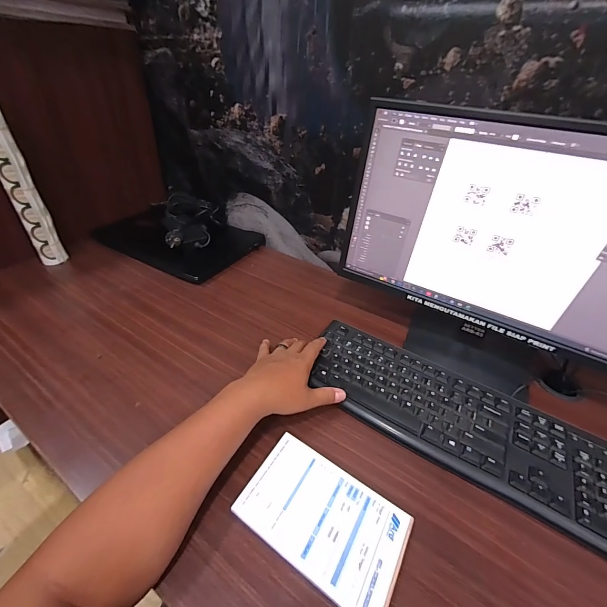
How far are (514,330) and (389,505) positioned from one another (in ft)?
1.043

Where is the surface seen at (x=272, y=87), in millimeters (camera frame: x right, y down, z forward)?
(-65, -446, 612)

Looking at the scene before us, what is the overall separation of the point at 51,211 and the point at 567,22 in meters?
0.937

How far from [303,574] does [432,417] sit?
0.791ft

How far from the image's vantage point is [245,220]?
2.747 ft

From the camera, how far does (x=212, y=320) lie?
0.573 meters

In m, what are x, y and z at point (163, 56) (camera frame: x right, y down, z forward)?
(-0.341, -0.600, 0.706)

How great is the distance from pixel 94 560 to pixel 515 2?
76.3 cm

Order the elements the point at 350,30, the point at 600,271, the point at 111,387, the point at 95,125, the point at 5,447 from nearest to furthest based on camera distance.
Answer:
the point at 600,271
the point at 111,387
the point at 350,30
the point at 95,125
the point at 5,447

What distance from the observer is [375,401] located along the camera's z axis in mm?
449

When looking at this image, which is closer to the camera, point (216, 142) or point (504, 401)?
point (504, 401)

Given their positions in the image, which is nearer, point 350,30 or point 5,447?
point 350,30

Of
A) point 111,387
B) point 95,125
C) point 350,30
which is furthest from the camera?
point 95,125

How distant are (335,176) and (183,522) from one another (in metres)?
0.618

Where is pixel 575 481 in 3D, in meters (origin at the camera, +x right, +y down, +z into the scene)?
(0.316, 0.206, 0.388)

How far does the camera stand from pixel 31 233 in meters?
0.624

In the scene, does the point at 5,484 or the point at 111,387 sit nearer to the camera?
the point at 111,387

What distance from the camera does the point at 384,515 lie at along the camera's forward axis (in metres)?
0.351

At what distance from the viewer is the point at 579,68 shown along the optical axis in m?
0.408

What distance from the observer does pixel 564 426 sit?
0.442m

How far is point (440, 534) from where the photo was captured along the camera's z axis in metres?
0.344

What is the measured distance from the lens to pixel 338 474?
379mm

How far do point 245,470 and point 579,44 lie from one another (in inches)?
26.61
